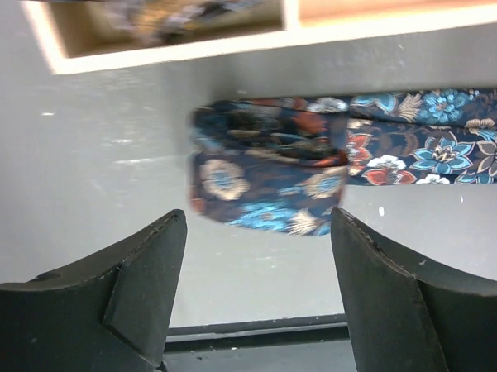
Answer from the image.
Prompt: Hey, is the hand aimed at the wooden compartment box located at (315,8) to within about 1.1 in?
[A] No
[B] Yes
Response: A

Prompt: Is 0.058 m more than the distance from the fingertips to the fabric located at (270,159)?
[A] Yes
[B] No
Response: A

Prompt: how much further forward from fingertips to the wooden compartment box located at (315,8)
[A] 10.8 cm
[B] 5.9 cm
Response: A

